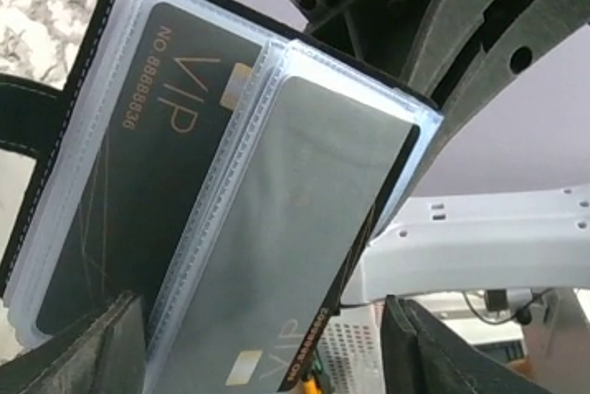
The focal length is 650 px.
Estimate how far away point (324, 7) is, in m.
0.24
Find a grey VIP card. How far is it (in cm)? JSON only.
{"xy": [326, 156], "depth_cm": 15.7}
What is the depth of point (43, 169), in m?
0.15
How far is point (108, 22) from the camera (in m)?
0.14
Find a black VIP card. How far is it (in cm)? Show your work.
Position in the image: (190, 68)
Opposite edges: (95, 163), (192, 205)
Span in pixels = √((192 - 95)² + (205 - 163)²) = 106 px
True span ≈ 2.4 cm
Depth = focal length · true span / span in pixels = 650 · 2.4 / 106 = 14.7 cm
